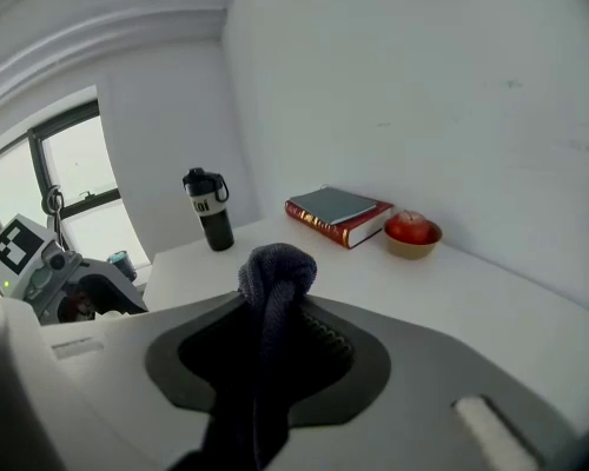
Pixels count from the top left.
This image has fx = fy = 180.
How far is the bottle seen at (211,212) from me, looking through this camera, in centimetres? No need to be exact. 38 cm from the camera.
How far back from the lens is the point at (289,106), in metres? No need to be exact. The camera is 0.61 m from the point at (289,106).
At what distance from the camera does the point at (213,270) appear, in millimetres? Close to 376 mm.
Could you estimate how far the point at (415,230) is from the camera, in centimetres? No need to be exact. The point at (415,230) sits about 30 cm away.
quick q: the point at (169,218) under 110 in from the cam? yep
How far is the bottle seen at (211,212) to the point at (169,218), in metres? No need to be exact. Roughly 1.25 m.
